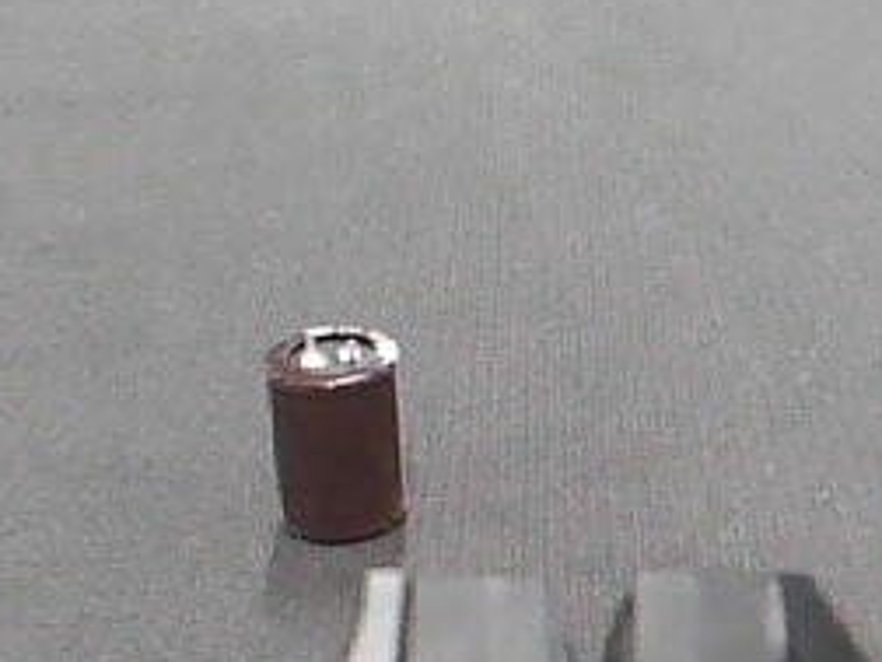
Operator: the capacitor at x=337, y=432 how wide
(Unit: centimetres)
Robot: 2.8
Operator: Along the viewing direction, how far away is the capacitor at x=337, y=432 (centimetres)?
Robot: 38.6
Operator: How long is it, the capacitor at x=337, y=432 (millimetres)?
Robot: 50
